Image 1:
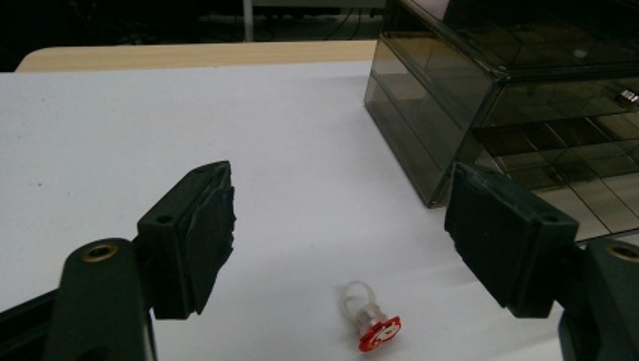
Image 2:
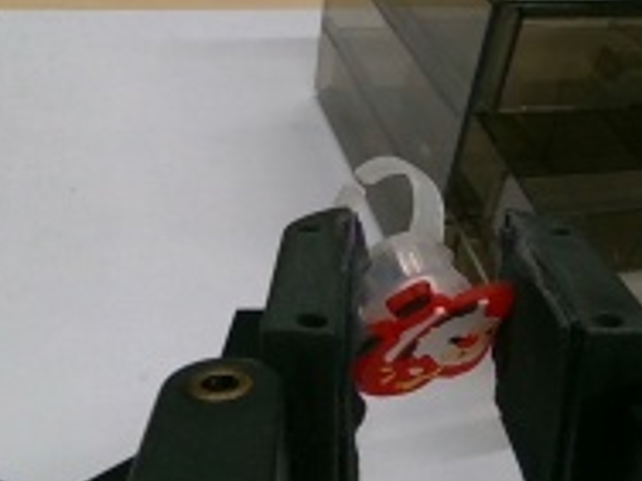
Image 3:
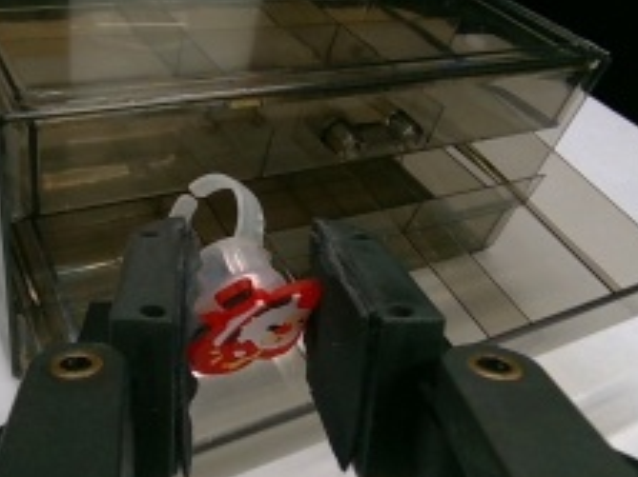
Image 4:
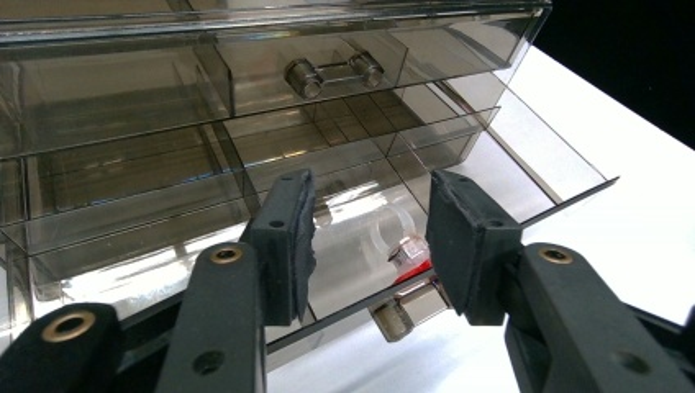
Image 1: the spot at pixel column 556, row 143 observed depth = 8in
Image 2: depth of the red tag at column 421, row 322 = 4in
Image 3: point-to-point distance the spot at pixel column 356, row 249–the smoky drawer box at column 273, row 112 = 4in
